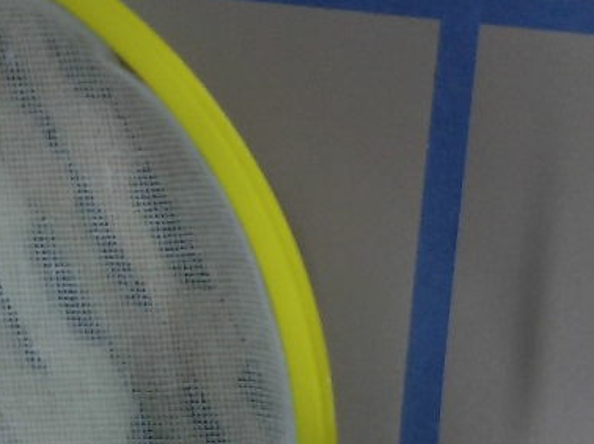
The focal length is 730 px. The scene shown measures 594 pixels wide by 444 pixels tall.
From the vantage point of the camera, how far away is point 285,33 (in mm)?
187

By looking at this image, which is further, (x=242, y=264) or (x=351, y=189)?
(x=351, y=189)

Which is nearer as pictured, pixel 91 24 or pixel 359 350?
pixel 91 24

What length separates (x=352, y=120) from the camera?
187 millimetres

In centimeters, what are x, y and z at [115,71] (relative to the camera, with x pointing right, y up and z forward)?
(-4.1, 3.4, 16.2)

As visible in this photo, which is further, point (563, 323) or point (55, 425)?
point (563, 323)

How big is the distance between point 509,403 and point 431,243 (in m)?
0.05

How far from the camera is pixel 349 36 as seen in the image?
0.19 meters

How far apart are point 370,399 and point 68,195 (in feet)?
0.30

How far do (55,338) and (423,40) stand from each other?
0.383 feet

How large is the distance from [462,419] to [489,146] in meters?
0.07

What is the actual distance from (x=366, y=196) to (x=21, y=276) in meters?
0.09

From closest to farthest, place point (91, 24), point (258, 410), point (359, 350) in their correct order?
point (91, 24) → point (258, 410) → point (359, 350)

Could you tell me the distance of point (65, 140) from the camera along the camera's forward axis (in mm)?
165

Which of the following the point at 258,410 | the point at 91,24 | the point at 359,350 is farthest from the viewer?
the point at 359,350

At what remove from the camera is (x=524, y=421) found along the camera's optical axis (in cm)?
18.7

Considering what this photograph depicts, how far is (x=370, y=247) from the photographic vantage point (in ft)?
0.61

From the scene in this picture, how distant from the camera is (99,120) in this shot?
6.43 inches

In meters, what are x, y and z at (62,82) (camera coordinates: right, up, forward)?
(-0.053, 0.032, 0.163)

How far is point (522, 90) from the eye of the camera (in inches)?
7.40

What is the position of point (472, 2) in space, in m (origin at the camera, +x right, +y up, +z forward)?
(0.045, 0.056, 0.188)

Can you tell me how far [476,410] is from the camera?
7.35 inches

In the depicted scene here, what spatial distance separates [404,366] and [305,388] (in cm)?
4.9
